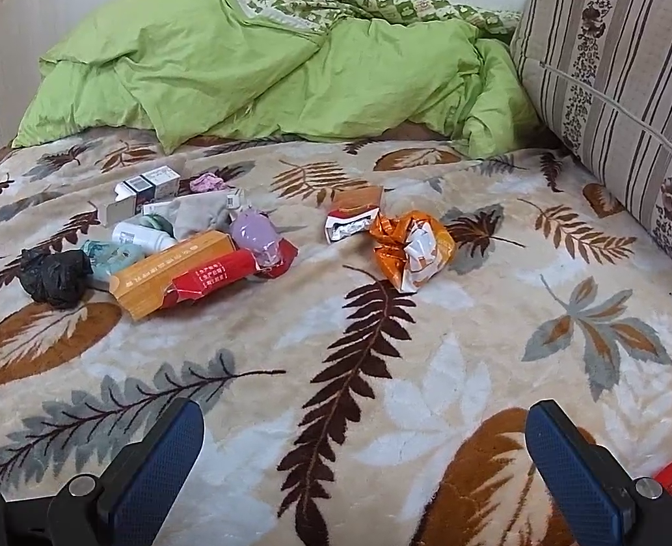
Point to a red packet.
(219, 271)
Who is nearer to the camera, the orange box near (174, 273) or the spot at (77, 541)?
The spot at (77, 541) sits closer.
depth check: the crumpled black bag vs the spot at (115, 50), which is farther
That would be the spot at (115, 50).
Give the pixel coordinates of a crumpled orange wrapper.
(414, 245)
